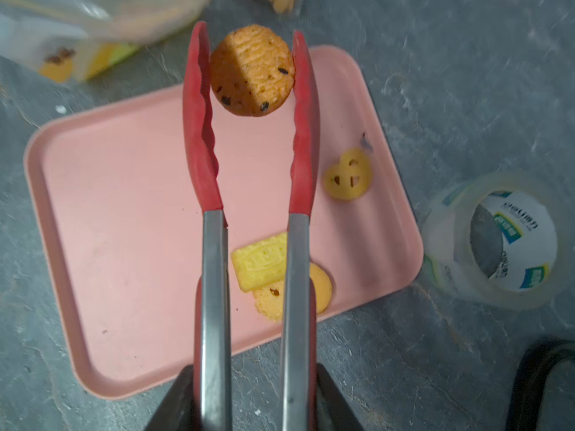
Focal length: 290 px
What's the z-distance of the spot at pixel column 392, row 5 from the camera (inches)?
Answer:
12.8 inches
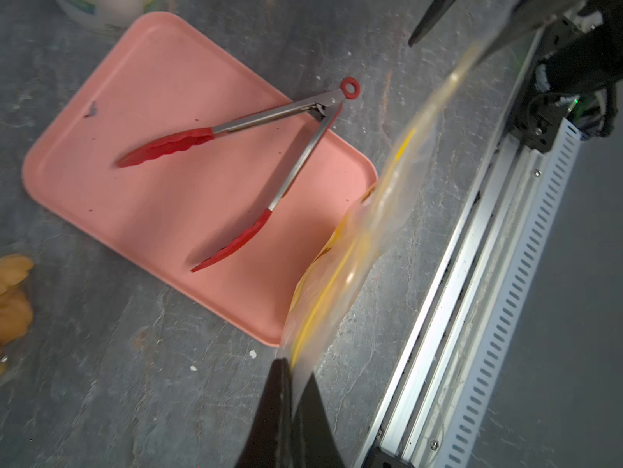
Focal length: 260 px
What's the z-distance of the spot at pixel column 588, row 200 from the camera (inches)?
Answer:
16.0 inches
